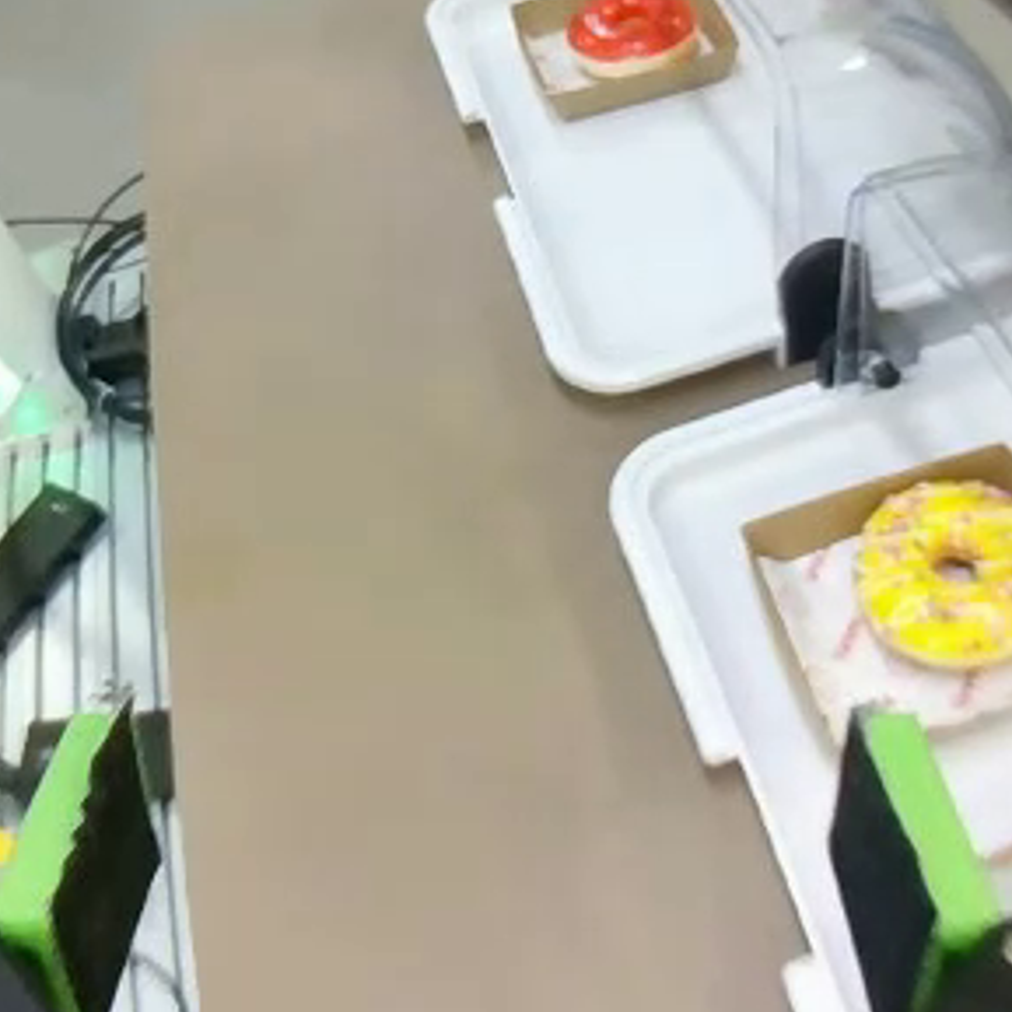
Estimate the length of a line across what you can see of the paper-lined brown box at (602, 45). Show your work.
True span ≈ 14.8 cm
Endpoints: (532, 64), (725, 14)
Span in the image = √((725 - 532)² + (64 - 14)²) = 199 px
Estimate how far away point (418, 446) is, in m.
0.715
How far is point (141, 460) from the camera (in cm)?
96.0
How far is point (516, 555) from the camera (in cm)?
65.2
